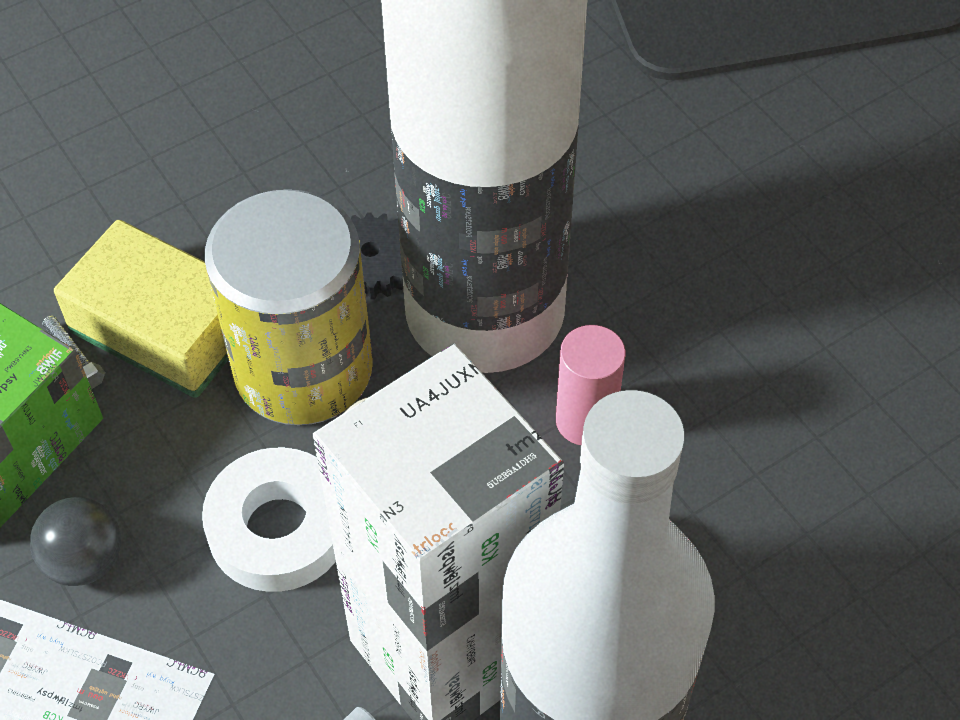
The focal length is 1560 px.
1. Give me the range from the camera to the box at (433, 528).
56.5 cm
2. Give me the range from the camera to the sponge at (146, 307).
81.2 cm
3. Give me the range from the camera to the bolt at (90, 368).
82.3 cm
